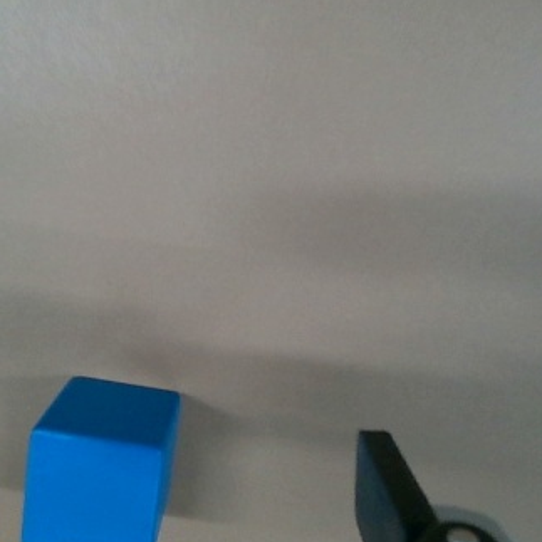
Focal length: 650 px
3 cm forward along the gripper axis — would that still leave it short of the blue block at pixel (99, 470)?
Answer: Yes
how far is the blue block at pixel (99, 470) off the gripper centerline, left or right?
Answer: 2.9 cm to the left
